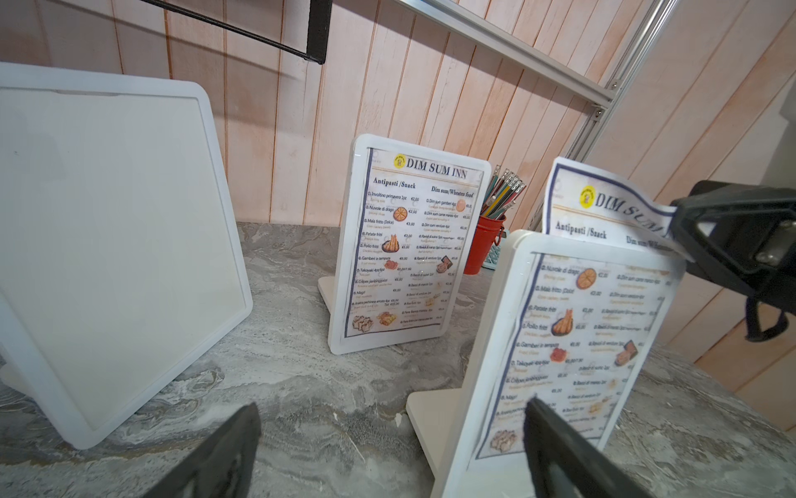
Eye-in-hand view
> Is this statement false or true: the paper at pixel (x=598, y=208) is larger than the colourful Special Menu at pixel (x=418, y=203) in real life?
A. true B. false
B
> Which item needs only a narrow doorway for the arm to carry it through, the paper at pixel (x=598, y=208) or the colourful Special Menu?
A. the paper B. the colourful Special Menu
A
